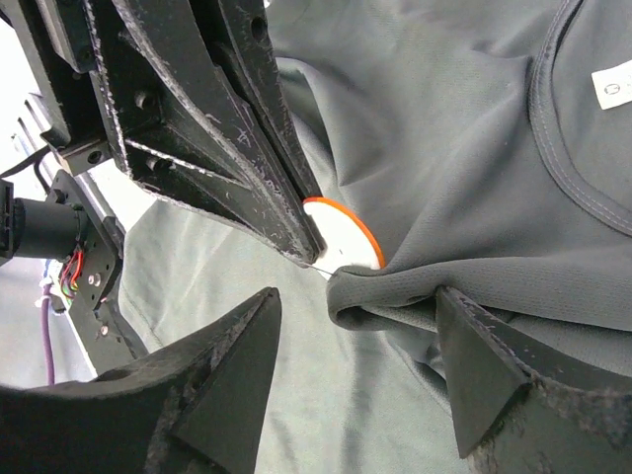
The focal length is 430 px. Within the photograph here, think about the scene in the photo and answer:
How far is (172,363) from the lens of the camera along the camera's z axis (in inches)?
3.32

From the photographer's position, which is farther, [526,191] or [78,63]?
[526,191]

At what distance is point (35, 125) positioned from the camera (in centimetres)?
65.4

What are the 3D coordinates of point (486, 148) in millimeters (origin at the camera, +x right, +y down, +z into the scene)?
(84, -44, 203)

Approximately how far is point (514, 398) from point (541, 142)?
17.9 centimetres

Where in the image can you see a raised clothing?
[450,148]

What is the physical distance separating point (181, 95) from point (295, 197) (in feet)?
0.159

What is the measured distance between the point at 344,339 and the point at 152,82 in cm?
18.4

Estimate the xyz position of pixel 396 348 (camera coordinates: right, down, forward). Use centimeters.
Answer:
(4.7, 6.4, 24.3)

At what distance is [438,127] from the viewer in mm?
250

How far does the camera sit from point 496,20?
0.238 m

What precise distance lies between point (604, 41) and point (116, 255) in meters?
0.447

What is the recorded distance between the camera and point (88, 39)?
13.0 cm

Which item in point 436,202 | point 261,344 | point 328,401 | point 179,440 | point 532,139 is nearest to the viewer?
point 179,440

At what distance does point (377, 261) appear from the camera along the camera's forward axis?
143 mm

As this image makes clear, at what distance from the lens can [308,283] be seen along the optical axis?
29.9 centimetres

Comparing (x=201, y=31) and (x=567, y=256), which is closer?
(x=201, y=31)

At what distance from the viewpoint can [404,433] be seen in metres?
0.241
